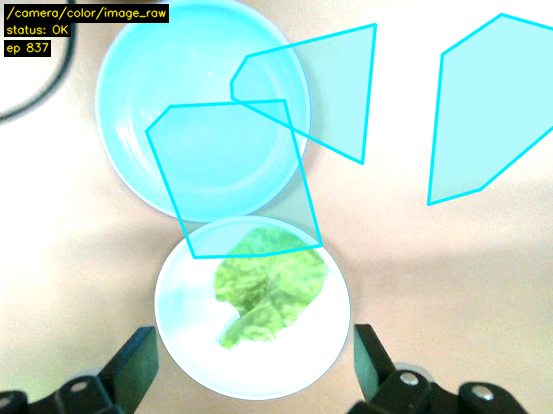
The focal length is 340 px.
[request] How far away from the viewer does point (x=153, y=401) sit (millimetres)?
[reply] The range from the camera to point (x=153, y=401) is 398 mm.
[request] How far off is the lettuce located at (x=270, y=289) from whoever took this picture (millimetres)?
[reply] The z-distance from the camera to the lettuce located at (x=270, y=289) is 346 mm.
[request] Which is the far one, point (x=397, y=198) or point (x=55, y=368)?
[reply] From the camera's viewpoint, the farther of point (x=397, y=198) and point (x=55, y=368) is point (x=55, y=368).
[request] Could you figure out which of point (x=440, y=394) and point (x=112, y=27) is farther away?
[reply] When point (x=440, y=394) and point (x=112, y=27) are compared by camera distance, the farther is point (x=112, y=27).
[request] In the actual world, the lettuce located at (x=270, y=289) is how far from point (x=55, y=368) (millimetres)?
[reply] The Euclidean distance from the lettuce located at (x=270, y=289) to point (x=55, y=368) measures 287 mm.
